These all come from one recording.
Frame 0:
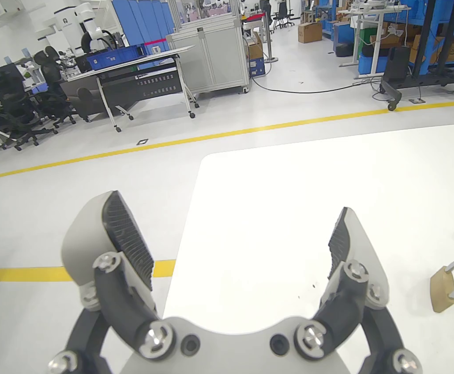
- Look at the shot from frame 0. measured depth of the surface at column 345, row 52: 3.755 m
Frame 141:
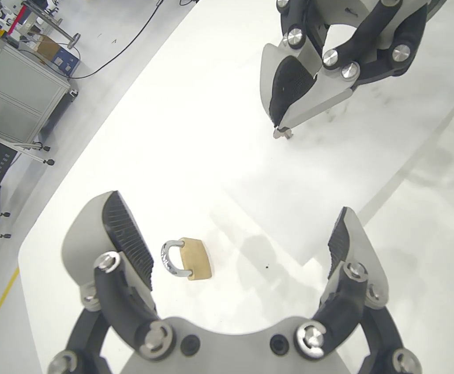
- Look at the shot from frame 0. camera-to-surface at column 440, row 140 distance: 0.413 m
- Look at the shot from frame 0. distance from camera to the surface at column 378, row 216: 0.316 m
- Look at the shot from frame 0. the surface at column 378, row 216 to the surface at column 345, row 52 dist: 4.688 m
